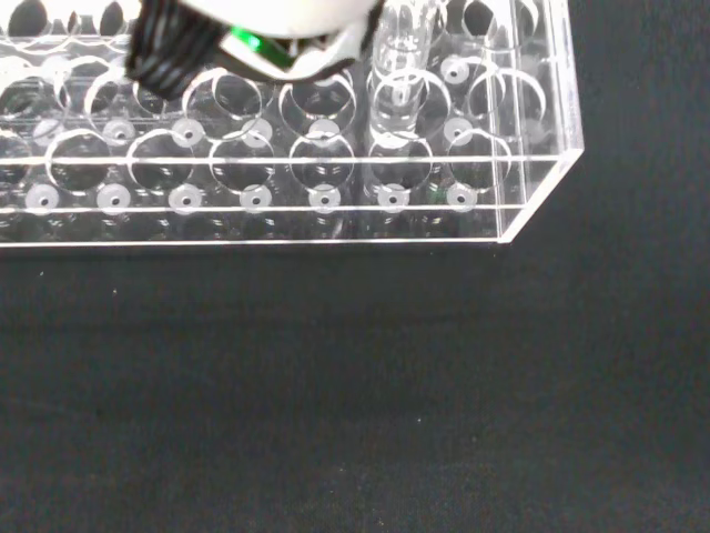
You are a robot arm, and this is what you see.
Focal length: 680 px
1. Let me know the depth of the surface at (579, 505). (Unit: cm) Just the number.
21.7
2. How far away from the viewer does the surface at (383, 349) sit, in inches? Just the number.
9.0
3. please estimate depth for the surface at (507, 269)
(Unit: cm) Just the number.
23.7
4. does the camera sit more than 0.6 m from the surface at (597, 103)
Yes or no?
No
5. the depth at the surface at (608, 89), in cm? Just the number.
25.7
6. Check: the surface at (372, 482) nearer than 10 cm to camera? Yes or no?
No
